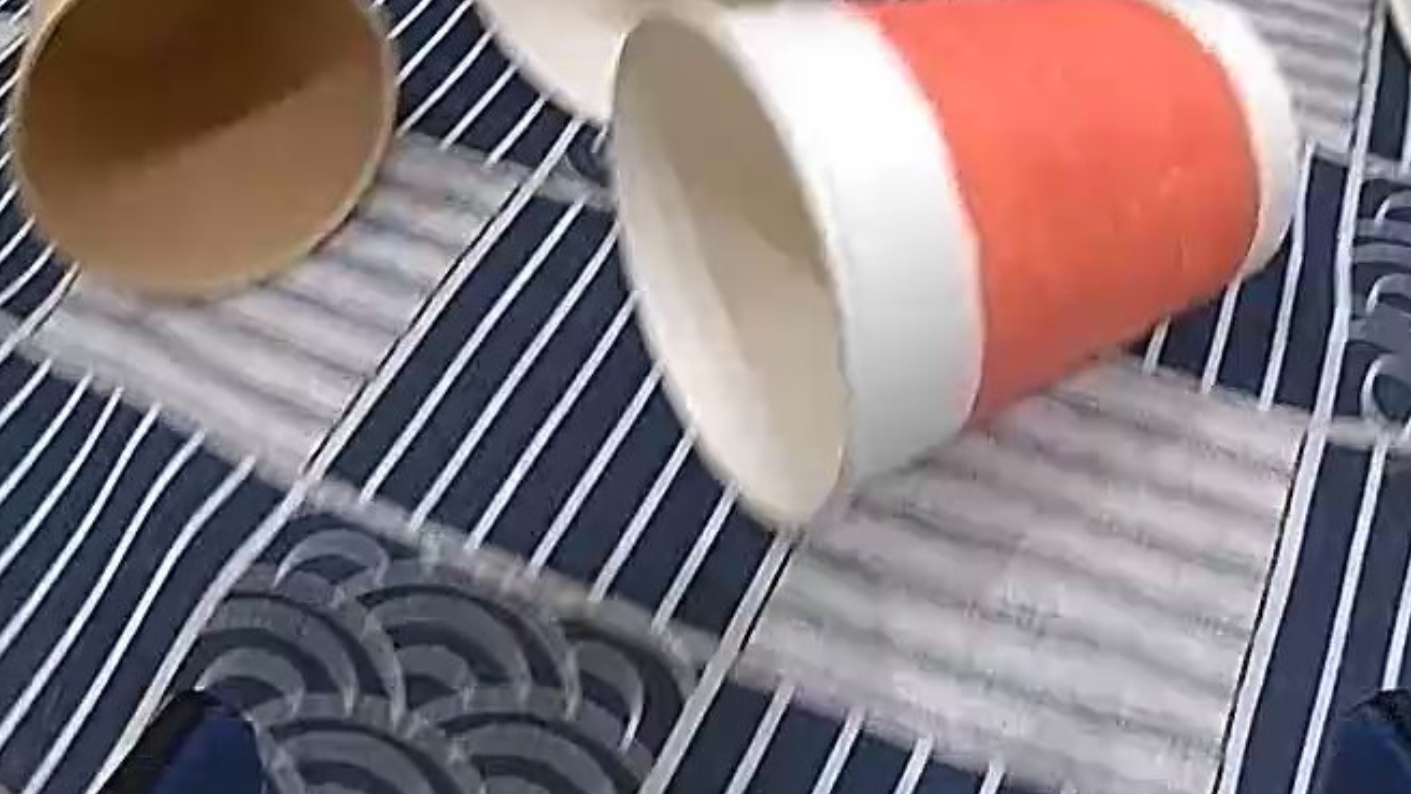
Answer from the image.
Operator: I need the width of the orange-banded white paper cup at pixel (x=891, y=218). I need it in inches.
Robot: 2.3 inches
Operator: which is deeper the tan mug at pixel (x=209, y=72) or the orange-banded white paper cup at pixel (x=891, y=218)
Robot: the tan mug
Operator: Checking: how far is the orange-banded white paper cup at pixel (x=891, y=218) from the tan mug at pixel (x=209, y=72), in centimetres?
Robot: 16.0 centimetres
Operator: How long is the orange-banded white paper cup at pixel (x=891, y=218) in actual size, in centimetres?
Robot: 10.2 centimetres
